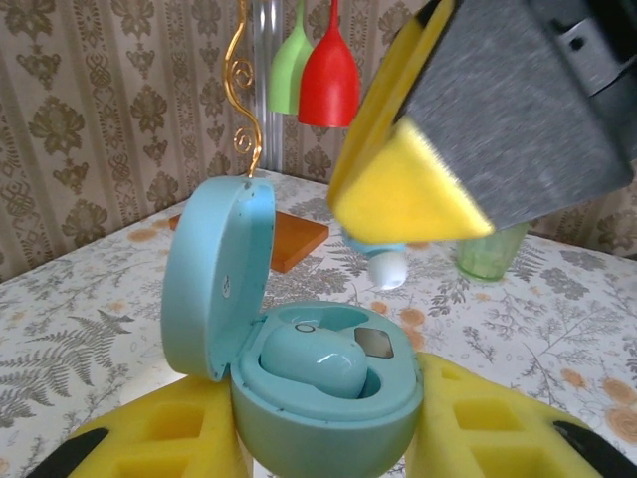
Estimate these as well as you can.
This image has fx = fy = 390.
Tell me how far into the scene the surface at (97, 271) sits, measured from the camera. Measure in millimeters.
I'd estimate 489 mm.
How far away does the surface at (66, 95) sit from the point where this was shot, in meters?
Its depth is about 0.486 m.
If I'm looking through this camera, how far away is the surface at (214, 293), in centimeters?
Approximately 6.7 cm.
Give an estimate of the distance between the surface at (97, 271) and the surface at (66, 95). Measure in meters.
0.227 m or so.
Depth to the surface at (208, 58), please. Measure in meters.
The camera is 0.674 m from the surface at (208, 58).
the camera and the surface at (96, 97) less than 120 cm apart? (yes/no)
yes
